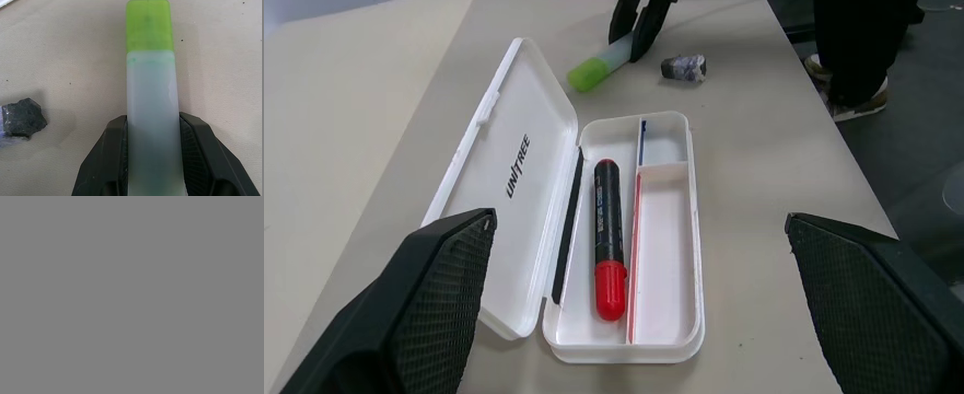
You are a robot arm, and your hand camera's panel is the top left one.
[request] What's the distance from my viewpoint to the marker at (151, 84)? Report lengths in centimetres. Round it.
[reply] Depth: 9 centimetres.
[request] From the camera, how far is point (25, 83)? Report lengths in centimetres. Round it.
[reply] Its depth is about 11 centimetres.
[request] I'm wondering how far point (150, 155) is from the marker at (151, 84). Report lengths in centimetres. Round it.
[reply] Just about 3 centimetres.
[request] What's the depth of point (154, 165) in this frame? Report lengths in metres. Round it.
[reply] Point (154, 165) sits about 0.08 metres away.
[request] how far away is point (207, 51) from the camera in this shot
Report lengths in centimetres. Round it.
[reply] Its depth is about 11 centimetres.
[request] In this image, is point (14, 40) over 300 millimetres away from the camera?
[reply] No.
